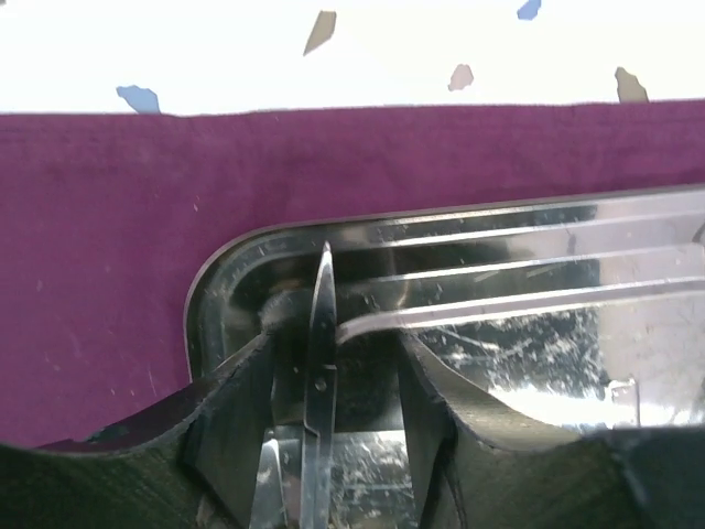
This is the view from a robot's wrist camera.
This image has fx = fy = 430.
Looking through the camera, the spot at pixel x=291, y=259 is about 0.146m away.
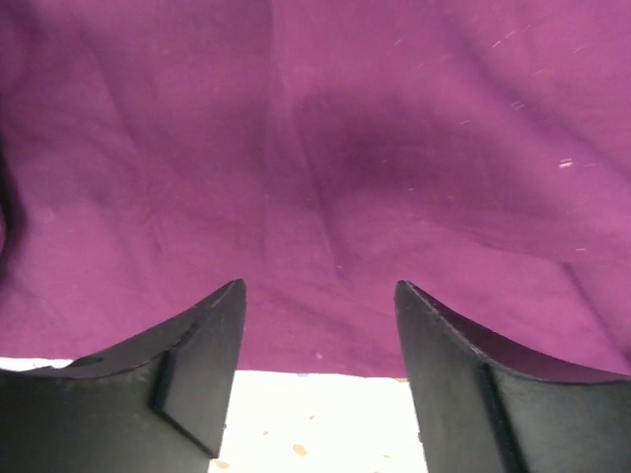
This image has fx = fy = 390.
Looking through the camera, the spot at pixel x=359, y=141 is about 0.200m away.
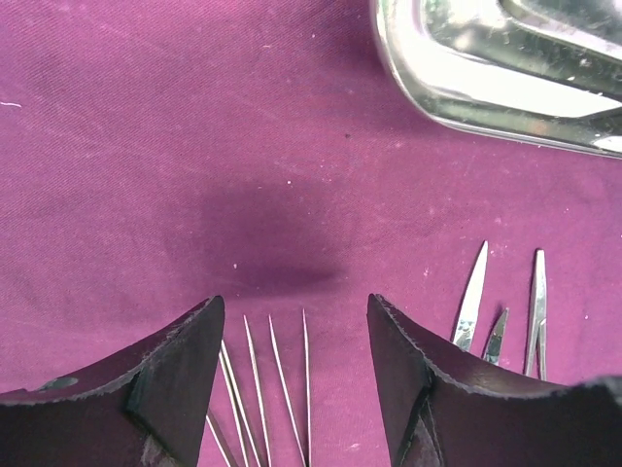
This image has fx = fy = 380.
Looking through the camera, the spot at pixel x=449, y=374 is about 0.074m away.
